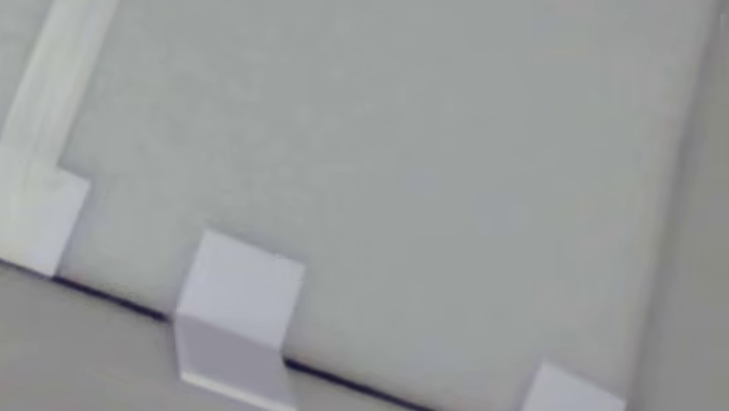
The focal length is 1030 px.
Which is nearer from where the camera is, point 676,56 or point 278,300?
point 278,300

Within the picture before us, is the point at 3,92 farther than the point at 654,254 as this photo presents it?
No

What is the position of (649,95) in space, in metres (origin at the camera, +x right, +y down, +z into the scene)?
(0.217, -0.085, 0.826)

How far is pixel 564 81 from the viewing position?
2.593 feet

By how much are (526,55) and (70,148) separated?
346 mm

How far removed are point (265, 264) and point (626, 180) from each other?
0.30 m

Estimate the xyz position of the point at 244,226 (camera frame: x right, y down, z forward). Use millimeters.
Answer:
(-78, 14, 670)

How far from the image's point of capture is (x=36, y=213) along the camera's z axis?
60.9cm

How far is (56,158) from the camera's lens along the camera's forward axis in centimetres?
61.6

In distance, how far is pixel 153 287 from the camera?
0.64m

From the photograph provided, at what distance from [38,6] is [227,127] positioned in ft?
0.47

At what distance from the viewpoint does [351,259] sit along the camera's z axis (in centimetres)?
70.4

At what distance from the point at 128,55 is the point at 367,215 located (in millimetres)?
196

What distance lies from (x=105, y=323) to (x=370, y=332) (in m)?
0.19

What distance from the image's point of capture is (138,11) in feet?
2.11

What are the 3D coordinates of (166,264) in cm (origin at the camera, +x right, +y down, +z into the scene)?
(-12.5, 3.7, 64.6)

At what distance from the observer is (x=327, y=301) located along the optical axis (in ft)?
2.28

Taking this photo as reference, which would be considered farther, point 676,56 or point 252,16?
point 676,56

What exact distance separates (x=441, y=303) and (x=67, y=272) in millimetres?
263

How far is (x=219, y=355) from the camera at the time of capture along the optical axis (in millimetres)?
638

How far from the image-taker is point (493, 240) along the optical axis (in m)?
0.76
